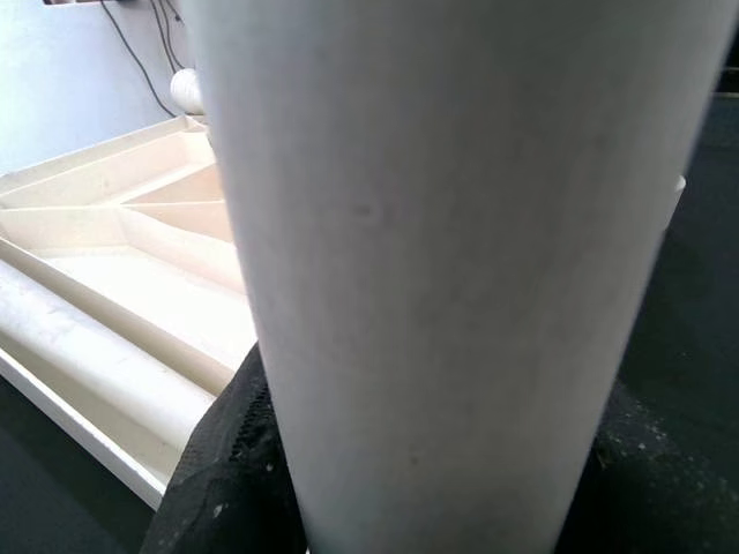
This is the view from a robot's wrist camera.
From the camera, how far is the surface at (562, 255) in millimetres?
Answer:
It's roughly 46 mm from the lens.
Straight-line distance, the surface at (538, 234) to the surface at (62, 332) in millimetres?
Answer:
My estimate is 232 mm.
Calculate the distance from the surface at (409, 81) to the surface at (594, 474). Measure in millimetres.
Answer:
Around 53 mm, point to point.
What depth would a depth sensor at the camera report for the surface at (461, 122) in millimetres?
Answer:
40 mm.
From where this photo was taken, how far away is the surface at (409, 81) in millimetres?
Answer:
The surface at (409, 81) sits about 39 mm away.
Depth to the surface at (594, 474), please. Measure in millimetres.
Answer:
Close to 59 mm.
